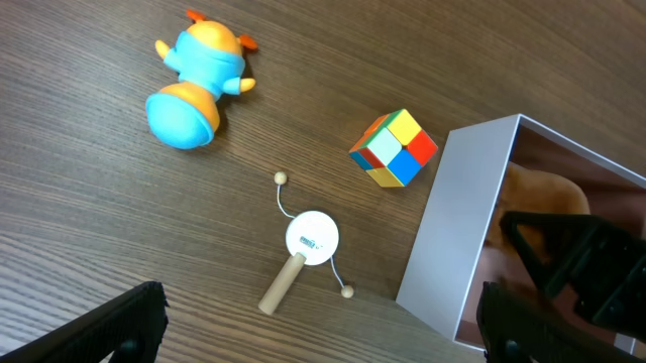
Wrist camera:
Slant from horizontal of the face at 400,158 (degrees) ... 1
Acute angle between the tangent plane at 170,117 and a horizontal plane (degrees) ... 24
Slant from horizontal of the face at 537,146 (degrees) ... 82
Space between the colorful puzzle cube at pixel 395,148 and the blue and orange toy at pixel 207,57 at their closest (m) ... 0.100
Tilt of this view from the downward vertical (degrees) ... 15
